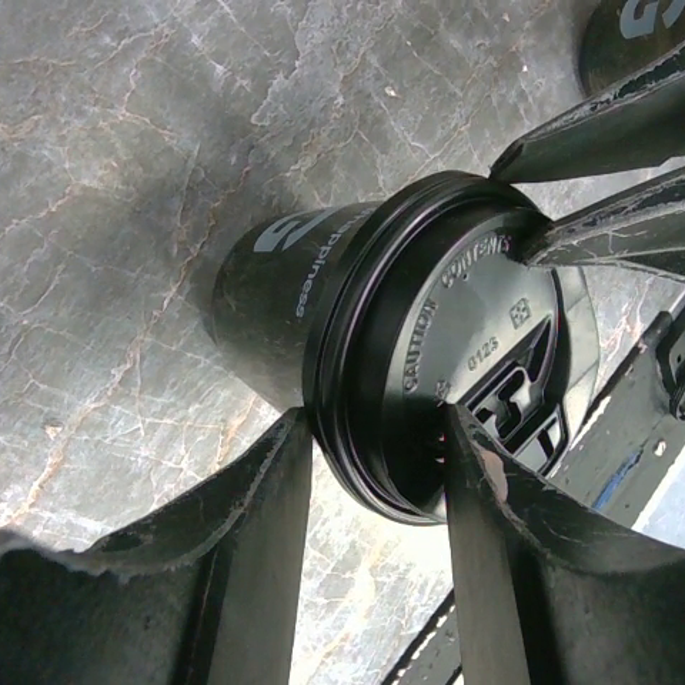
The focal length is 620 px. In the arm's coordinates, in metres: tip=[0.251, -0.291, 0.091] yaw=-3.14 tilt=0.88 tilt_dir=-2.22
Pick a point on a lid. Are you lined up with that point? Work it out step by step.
Lid: pixel (438, 328)
Where the gripper would land if lowered vertically: (373, 421)
Gap right in the picture: about 0.004 m
Gap up in the picture: about 0.024 m
Picture right, in the arm's axes = (cos(yaw), sin(yaw)) = (cos(-3.14), sin(-3.14)) = (-1.000, -0.002)
Picture up, in the arm's axes = (-sin(yaw), cos(yaw)) = (0.002, -1.000)
Move = gap right * picture right + gap up * picture up = 0.004 * (-1.000, -0.002) + 0.024 * (0.002, -1.000) = (-0.004, -0.024) m
Goal = tip + move = (0.251, -0.291) + (-0.004, -0.024) = (0.247, -0.315) m
Distance to move = sqrt((-0.004)^2 + (-0.024)^2) = 0.024 m
Lined up (within 0.02 m)? 0.024 >= 0.02, so no
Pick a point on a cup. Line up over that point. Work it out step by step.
Cup: pixel (267, 286)
Where the gripper would land if lowered vertically: (373, 421)
Gap right in the picture: about -0.009 m
Gap up in the picture: about 0.029 m
Picture right, in the arm's axes = (cos(yaw), sin(yaw)) = (cos(-3.14), sin(-3.14)) = (-1.000, -0.002)
Picture up, in the arm's axes = (-sin(yaw), cos(yaw)) = (0.002, -1.000)
Move = gap right * picture right + gap up * picture up = -0.009 * (-1.000, -0.002) + 0.029 * (0.002, -1.000) = (0.009, -0.029) m
Goal = tip + move = (0.251, -0.291) + (0.009, -0.029) = (0.260, -0.320) m
Distance to move = sqrt(0.009^2 + (-0.029)^2) = 0.030 m
Lined up before moving (within 0.02 m)? 0.030 >= 0.02, so no
